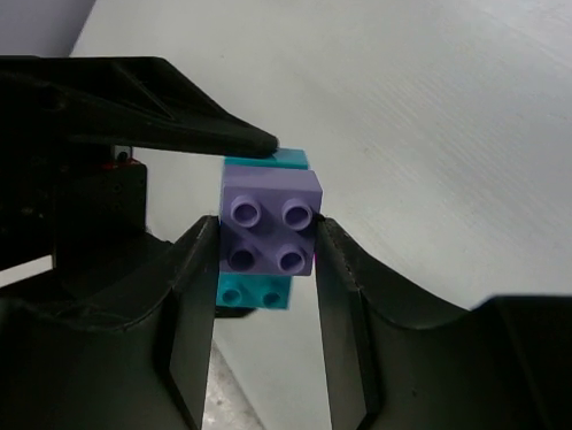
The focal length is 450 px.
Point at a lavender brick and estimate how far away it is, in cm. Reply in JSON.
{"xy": [269, 205], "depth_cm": 14.2}
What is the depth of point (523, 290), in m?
0.305
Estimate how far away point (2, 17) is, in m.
0.674
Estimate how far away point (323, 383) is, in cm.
39.2
